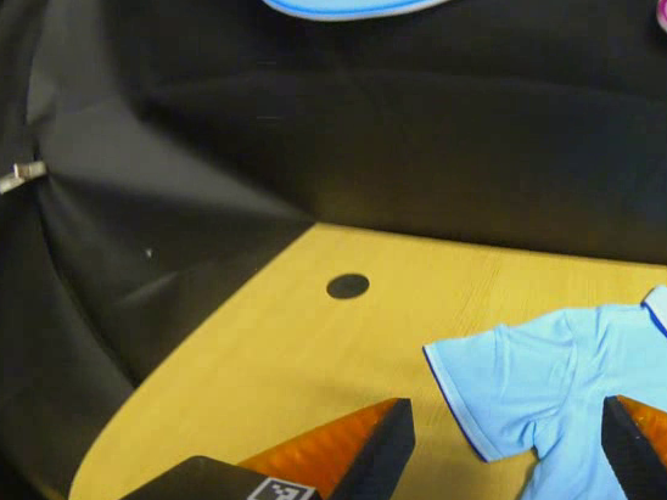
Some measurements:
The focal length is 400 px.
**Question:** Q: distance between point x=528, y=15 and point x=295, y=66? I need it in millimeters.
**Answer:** 253

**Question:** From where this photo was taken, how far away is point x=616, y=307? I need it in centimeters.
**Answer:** 35.3

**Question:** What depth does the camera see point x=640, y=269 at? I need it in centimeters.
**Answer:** 38.3

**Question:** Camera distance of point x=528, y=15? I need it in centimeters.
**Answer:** 24.5

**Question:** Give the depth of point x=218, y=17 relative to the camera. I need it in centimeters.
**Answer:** 39.4

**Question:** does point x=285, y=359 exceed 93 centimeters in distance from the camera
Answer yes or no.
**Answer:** No

